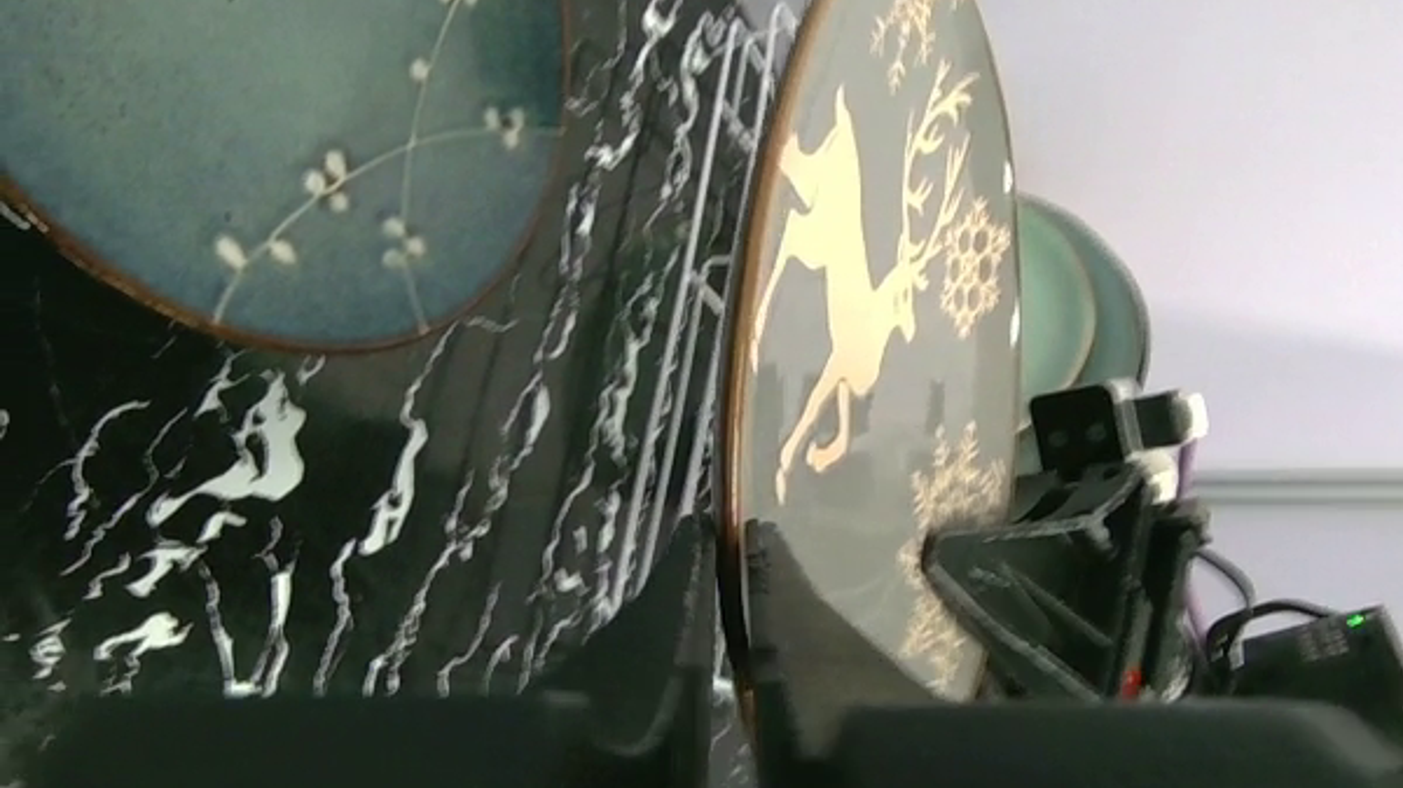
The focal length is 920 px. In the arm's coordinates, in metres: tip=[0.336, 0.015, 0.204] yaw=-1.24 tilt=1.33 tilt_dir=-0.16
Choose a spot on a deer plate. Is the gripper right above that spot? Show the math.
Deer plate: at (878, 270)
Going straight down, the gripper lands at: (85, 537)
Gap right in the image ≈ 0.066 m
Gap up in the image ≈ 0.065 m
Image right, in the arm's axes = (cos(yaw), sin(yaw)) = (cos(-1.24), sin(-1.24)) = (0.325, -0.946)
Image up, in the arm's axes = (-sin(yaw), cos(yaw)) = (0.946, 0.325)
Move = gap right × image right + gap up × image up = 0.066 × (0.325, -0.946) + 0.065 × (0.946, 0.325) = (0.083, -0.041) m
New position = tip + move = (0.336, 0.015) + (0.083, -0.041) = (0.419, -0.026) m
Length of the move = √(0.083² + (-0.041)²) = 0.093 m
Lined up (within 0.02 m)? 0.093 ≥ 0.02, so no
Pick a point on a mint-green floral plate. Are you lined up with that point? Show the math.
Mint-green floral plate: at (258, 59)
Going straight down, the gripper lands at: (85, 537)
Gap right in the image ≈ 0.006 m
Gap up in the image ≈ 0.128 m
Image right, in the arm's axes = (cos(yaw), sin(yaw)) = (cos(-1.24), sin(-1.24)) = (0.325, -0.946)
Image up, in the arm's axes = (-sin(yaw), cos(yaw)) = (0.946, 0.325)
Move = gap right × image right + gap up × image up = 0.006 × (0.325, -0.946) + 0.128 × (0.946, 0.325) = (0.123, 0.036) m
New position = tip + move = (0.336, 0.015) + (0.123, 0.036) = (0.459, 0.051) m
Length of the move = √(0.123² + 0.036²) = 0.128 m
Lined up (within 0.02 m)? 0.128 ≥ 0.02, so no
